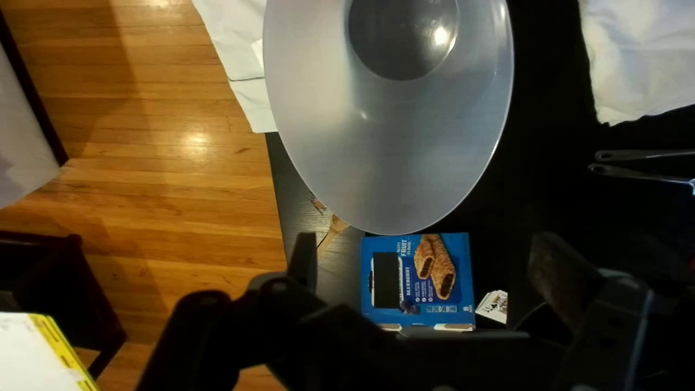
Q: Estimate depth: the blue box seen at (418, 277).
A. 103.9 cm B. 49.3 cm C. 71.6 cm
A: C
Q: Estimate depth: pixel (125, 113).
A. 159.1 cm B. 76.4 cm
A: A
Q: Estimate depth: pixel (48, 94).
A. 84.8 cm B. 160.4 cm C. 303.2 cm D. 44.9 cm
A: B
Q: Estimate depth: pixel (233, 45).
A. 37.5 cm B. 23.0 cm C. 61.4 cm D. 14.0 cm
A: C
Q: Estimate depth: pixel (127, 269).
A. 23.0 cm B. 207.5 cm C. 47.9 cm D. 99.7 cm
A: B
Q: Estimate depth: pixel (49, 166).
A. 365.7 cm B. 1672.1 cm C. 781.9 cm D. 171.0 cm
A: D
